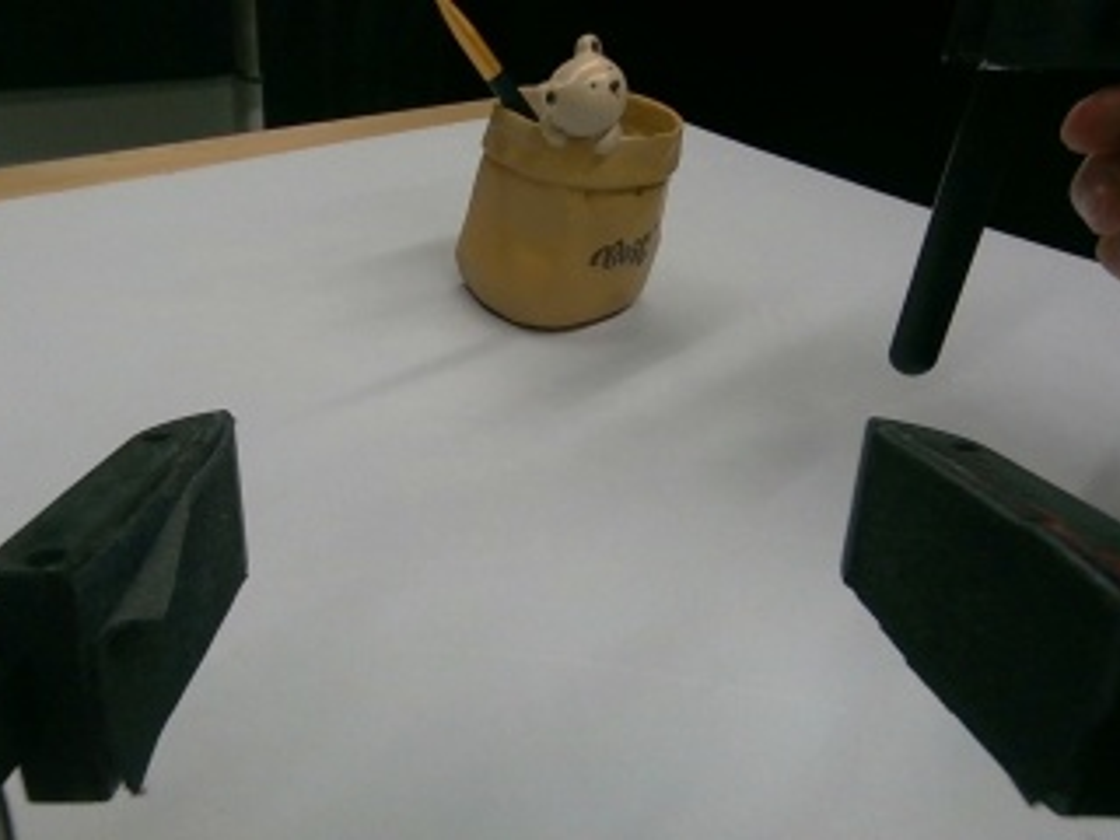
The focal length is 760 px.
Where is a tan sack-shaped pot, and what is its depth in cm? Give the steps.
Location: (558, 236)
Endpoints: (472, 183), (659, 230)
Size in pixels = sqrt((659 - 472)^2 + (230 - 183)^2) = 193 px
Actual size ≈ 7.7 cm
Distance from the camera = focal length * actual size / size in pixels = 760 * 7.7 / 193 = 30.3 cm
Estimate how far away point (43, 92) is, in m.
1.497
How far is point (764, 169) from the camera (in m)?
0.525
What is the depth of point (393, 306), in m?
0.315
